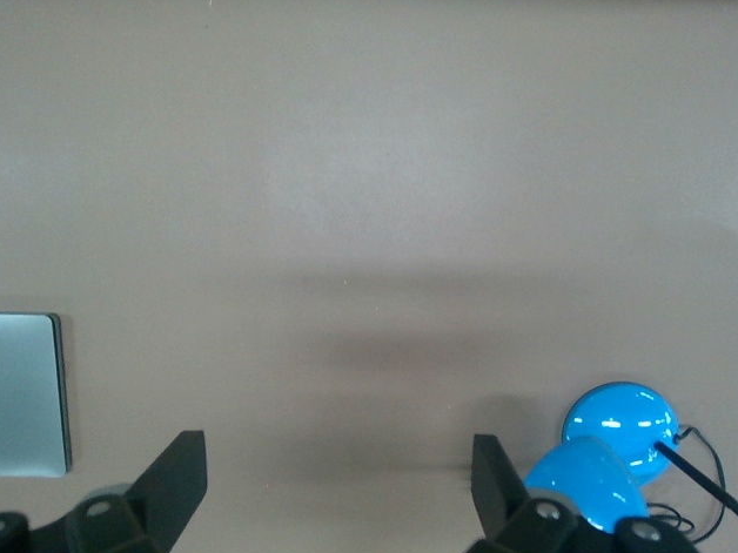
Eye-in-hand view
Q: Give the depth of the spot at (x=521, y=402) relative to the camera. Roughly is fine.
A: 557 millimeters.
Q: Give the depth of the spot at (x=111, y=435) relative to the camera. Roughly is fine.
A: 578 millimeters.
Q: Give the depth of the spot at (x=300, y=76) relative to the camera. Roughly is fine.
A: 515 millimeters.
Q: Give the depth of the spot at (x=416, y=307) relative to the camera. Roughly is fine.
A: 545 millimeters.
Q: Give the depth of the spot at (x=226, y=60) relative to the camera. Roughly is fine.
A: 514 millimeters.
Q: Give the depth of the spot at (x=636, y=519) relative to the camera. Roughly is fine.
A: 98 millimeters.
Q: If you measured straight from the spot at (x=300, y=76) to the spot at (x=111, y=435) with a ruler, what would you get? Roughly is fine.
A: 501 millimeters.
